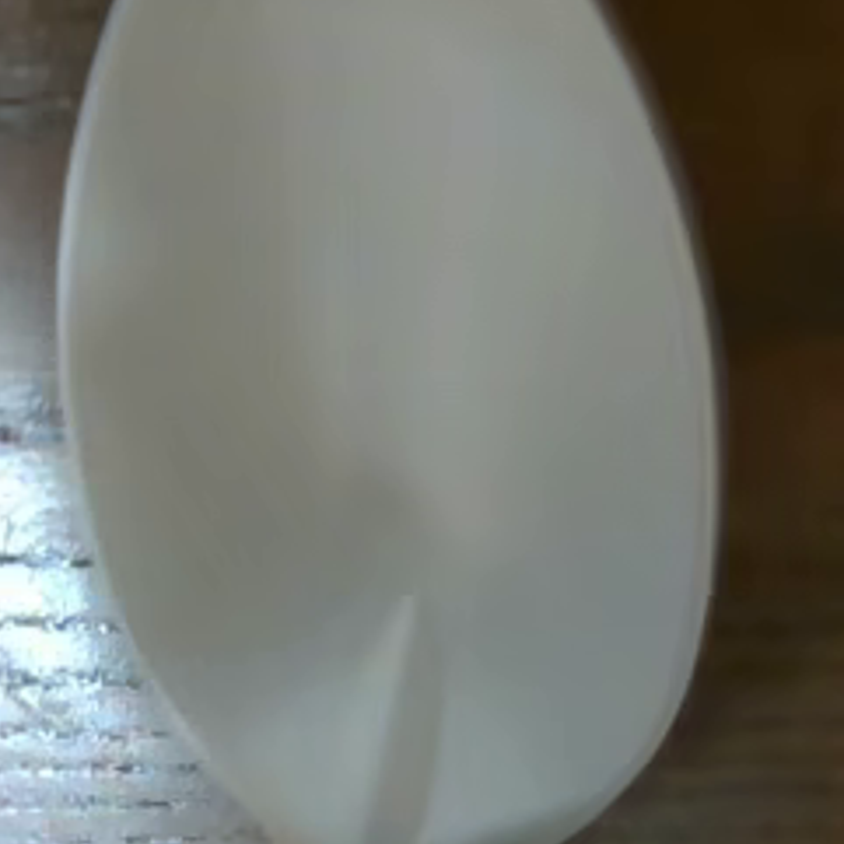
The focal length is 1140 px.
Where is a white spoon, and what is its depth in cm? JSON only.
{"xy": [383, 302], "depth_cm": 6.7}
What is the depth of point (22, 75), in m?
0.063
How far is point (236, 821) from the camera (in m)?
0.091
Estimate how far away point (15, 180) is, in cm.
6.6
